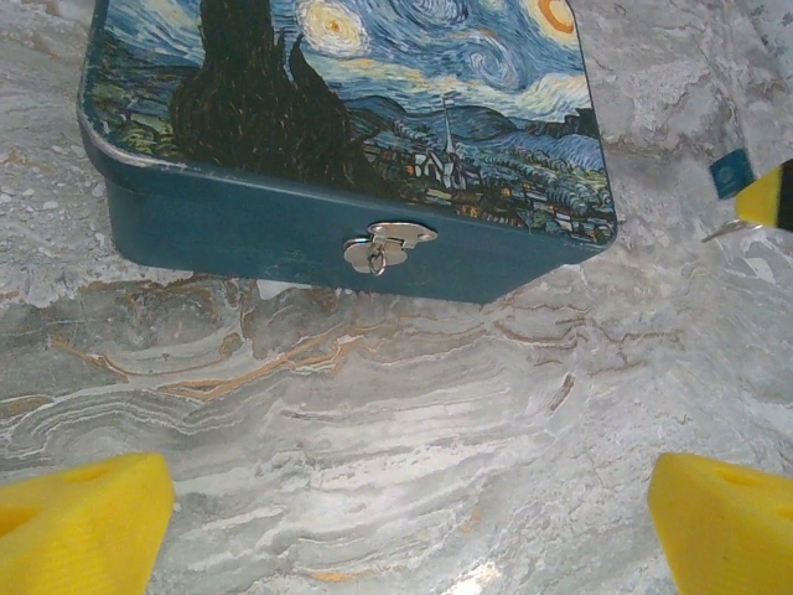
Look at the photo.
> Side of the padlock with respect to the end effector: left or right?
left
> Hey, is the box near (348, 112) within 0.079 metres of your fingertips right now?
no
> I want to point straight at the padlock. In my camera view, up or down?
up
